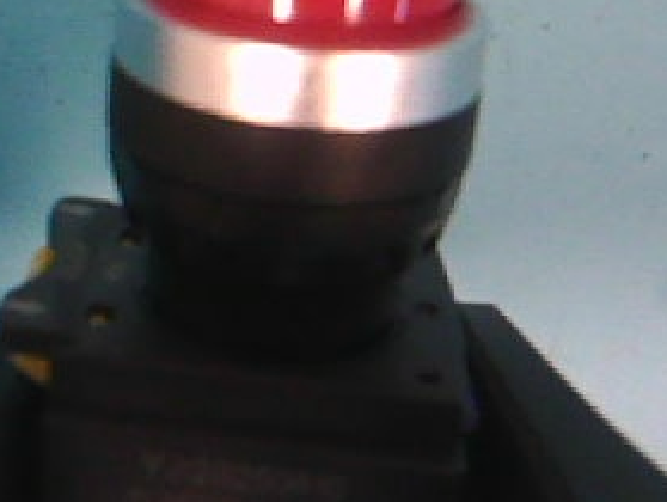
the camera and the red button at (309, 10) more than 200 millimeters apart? no
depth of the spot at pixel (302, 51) Somewhere near 8.5 centimeters.
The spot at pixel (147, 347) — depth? Somewhere near 9.8 centimeters.
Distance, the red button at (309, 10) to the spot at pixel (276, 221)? Looks like 1.6 centimeters.
